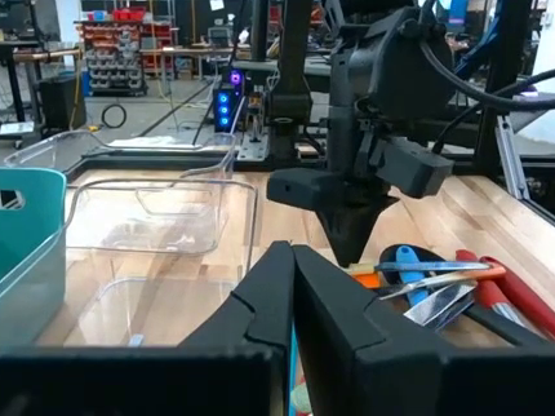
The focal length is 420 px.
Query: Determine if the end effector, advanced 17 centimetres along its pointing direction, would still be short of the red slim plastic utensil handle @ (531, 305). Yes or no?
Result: yes
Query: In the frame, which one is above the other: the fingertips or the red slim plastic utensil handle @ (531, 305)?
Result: the fingertips
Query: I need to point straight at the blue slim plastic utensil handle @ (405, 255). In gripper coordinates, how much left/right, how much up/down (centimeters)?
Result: right by 15.4 centimetres and down by 16.7 centimetres
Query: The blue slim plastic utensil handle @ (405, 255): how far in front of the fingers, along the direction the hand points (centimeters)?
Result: 30.3 centimetres
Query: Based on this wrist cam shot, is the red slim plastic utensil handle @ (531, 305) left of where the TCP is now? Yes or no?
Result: no
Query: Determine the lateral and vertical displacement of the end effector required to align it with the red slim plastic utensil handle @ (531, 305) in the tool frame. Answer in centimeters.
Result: right by 24.0 centimetres and down by 17.2 centimetres
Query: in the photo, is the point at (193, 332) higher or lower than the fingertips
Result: lower
